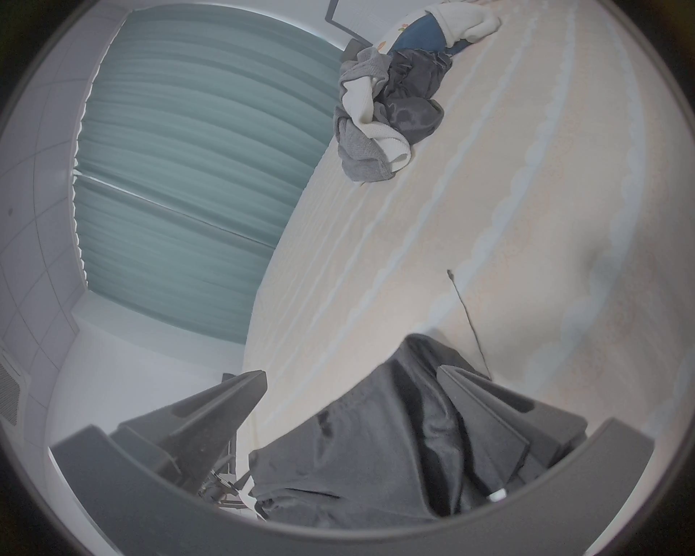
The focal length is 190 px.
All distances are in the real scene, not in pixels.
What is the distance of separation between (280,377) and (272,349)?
0.144 meters

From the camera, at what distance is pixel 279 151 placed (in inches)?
45.81

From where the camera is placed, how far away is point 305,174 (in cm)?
131.3

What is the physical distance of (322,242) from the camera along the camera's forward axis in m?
0.417

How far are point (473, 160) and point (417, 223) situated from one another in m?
0.084

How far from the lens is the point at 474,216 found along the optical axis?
0.127 metres

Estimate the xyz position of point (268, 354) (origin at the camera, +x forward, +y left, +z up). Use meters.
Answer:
(0.536, 0.245, -0.238)

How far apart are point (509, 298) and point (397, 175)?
0.218 m

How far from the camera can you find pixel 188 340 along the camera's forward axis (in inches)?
75.16

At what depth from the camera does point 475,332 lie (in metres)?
0.105

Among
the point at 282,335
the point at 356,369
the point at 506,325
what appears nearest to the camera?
the point at 506,325

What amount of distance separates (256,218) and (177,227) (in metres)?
0.765

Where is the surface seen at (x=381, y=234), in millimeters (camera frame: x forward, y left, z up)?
(231, -43, 55)

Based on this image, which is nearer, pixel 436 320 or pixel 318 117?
pixel 436 320

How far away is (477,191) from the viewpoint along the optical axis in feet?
0.422

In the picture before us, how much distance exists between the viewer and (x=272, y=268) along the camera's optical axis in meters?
1.075

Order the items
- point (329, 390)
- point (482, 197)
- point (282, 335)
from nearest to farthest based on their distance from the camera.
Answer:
point (482, 197) < point (329, 390) < point (282, 335)

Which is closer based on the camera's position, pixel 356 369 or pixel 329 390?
pixel 356 369

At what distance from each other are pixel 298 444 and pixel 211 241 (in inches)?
69.82

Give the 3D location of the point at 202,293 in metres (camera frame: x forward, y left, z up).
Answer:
(1.724, 1.572, -0.168)

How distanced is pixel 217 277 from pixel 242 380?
2.039 metres

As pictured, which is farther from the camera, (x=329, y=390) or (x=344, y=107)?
(x=344, y=107)

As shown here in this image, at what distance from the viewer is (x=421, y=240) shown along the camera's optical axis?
0.562 feet
